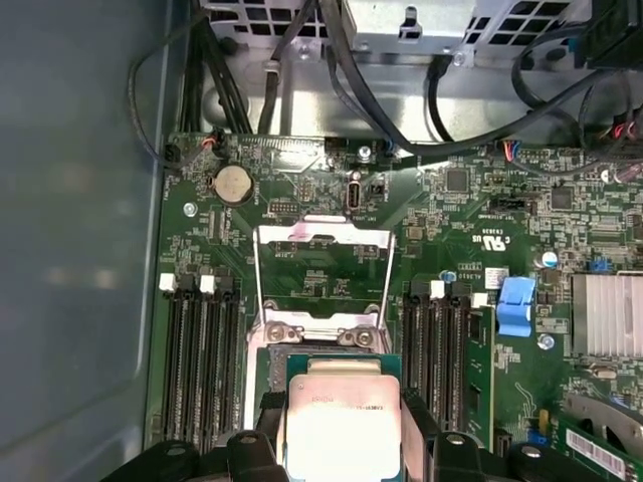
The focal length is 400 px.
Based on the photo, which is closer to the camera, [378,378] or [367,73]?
[378,378]

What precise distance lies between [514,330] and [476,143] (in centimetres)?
10.1

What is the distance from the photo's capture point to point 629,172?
0.213m

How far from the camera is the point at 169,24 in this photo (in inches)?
8.70

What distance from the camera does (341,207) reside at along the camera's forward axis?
218 mm

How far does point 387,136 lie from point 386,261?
0.217 ft

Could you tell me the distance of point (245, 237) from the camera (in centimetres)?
21.8

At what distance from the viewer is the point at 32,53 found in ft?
0.390

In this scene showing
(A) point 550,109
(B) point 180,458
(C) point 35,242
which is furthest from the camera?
(A) point 550,109

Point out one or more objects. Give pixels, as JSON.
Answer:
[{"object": "cover", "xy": [322, 234]}]

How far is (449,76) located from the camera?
9.42 inches

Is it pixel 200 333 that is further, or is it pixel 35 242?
pixel 200 333

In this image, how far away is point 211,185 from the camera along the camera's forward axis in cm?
21.3

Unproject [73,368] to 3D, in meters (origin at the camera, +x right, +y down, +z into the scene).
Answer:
(-0.094, 0.047, 0.151)

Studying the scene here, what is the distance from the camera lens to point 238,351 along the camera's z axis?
0.689 feet

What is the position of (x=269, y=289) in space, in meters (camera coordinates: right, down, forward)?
(-0.027, 0.024, 0.214)

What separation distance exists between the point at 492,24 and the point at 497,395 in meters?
0.200

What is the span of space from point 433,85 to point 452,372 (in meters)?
0.161
